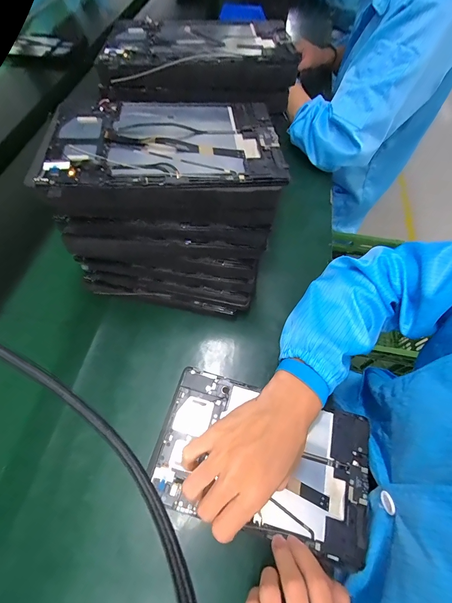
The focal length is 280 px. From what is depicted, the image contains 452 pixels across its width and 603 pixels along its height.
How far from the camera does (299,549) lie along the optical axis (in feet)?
0.928

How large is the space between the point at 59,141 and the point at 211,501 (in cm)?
38.1

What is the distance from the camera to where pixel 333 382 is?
310mm

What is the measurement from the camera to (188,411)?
35.9 cm

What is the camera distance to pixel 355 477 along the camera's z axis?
32.7cm

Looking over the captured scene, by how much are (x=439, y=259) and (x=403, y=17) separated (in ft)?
1.307

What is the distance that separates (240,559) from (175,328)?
0.960 ft

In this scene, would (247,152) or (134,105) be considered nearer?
(247,152)

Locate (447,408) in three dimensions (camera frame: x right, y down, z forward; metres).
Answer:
(0.192, 0.092, 0.245)

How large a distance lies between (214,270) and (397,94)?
1.502 ft

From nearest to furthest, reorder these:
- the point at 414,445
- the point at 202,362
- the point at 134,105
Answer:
the point at 414,445 → the point at 134,105 → the point at 202,362

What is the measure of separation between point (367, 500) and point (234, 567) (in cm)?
16.4

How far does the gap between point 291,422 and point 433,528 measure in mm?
130

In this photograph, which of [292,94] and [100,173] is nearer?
[100,173]

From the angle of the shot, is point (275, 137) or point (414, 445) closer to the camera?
point (414, 445)

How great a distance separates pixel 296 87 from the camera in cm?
60.3

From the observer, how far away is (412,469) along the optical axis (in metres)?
0.258

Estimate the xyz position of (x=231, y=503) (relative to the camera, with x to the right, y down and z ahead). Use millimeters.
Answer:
(5, 183, 257)

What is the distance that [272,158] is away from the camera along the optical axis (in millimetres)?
297

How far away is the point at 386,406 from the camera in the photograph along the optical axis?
13.21 inches

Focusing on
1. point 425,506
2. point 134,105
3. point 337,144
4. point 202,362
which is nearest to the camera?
point 425,506

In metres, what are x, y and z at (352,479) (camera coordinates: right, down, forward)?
(0.145, 0.204, 0.326)

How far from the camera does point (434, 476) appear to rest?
0.765 feet
